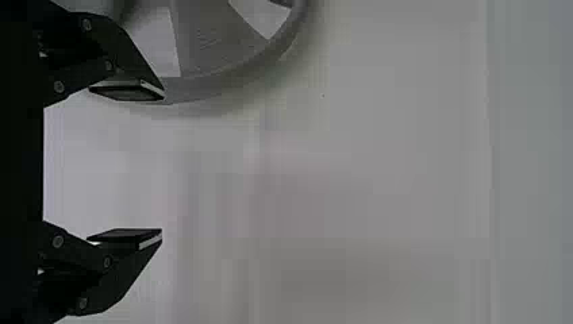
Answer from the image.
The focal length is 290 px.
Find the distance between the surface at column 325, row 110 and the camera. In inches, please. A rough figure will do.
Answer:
12 inches
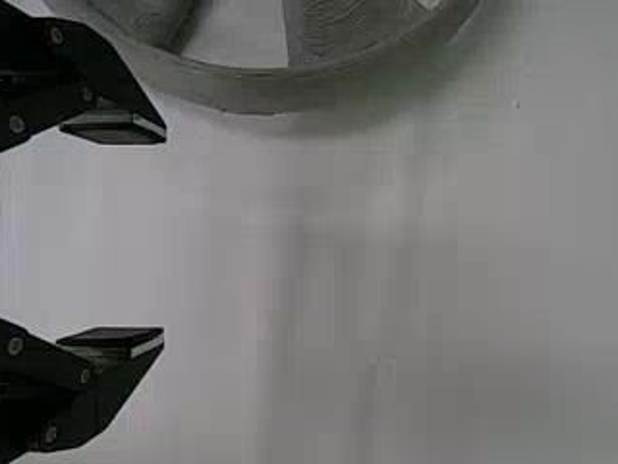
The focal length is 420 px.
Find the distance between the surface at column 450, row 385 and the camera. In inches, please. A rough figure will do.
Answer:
10 inches
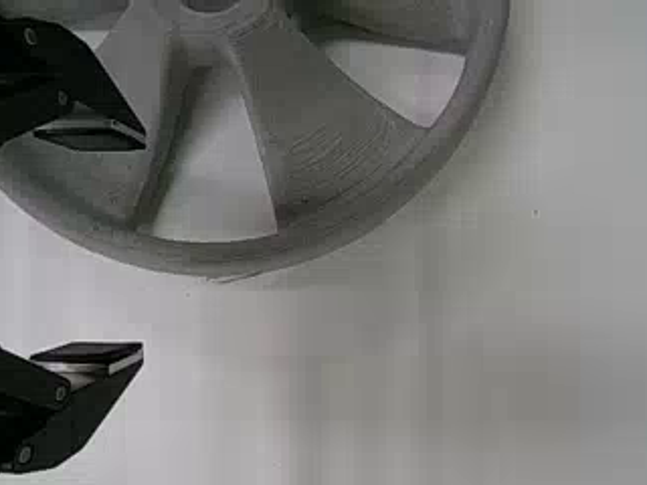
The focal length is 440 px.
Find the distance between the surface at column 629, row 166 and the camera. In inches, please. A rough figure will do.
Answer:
9 inches
